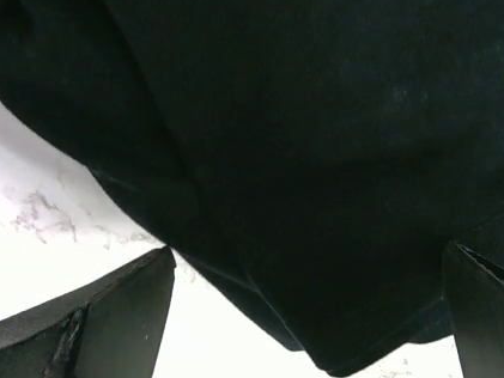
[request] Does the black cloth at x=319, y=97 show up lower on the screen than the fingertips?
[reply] no
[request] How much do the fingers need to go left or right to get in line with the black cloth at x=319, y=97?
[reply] 0.4 centimeters to the right
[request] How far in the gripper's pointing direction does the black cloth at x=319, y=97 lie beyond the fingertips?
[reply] about 1.9 centimeters
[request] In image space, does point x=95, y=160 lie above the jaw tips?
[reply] yes
